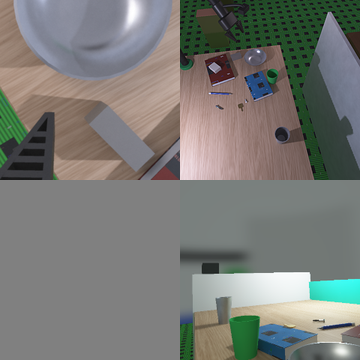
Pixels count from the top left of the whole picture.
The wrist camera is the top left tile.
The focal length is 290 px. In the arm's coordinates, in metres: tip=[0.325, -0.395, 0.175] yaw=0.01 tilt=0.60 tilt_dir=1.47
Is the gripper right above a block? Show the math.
Block: pixel (118, 135)
Spot straight below the gripper: (86, 90)
Error right in the picture ≈ 0.029 m
Error up in the picture ≈ -0.042 m
Picture right, in the arm's axes = (cos(yaw), sin(yaw)) = (cos(0.01), sin(0.01)) = (1.000, 0.010)
Picture up, in the arm's axes = (-sin(yaw), cos(yaw)) = (-0.010, 1.000)
Move = error right · picture right + error up · picture up = 0.029 · (1.000, 0.010) + (-0.042) · (-0.010, 1.000) = (0.029, -0.042) m
Goal = tip + move = (0.325, -0.395) + (0.029, -0.042) = (0.354, -0.437) m
Length of the move = √(0.029² + (-0.042)²) = 0.051 m
Lined up (within 0.02 m)? 0.051 ≥ 0.02, so no
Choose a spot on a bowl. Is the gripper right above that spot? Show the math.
Bowl: pixel (93, 33)
Spot straight below the gripper: (86, 90)
Error right in the picture ≈ 0.007 m
Error up in the picture ≈ 0.063 m
Picture right, in the arm's axes = (cos(yaw), sin(yaw)) = (cos(0.01), sin(0.01)) = (1.000, 0.010)
Picture up, in the arm's axes = (-sin(yaw), cos(yaw)) = (-0.010, 1.000)
Move = error right · picture right + error up · picture up = 0.007 · (1.000, 0.010) + 0.063 · (-0.010, 1.000) = (0.006, 0.063) m
Goal = tip + move = (0.325, -0.395) + (0.006, 0.063) = (0.331, -0.332) m
Length of the move = √(0.006² + 0.063²) = 0.063 m
Lined up (within 0.02 m)? 0.063 ≥ 0.02, so no
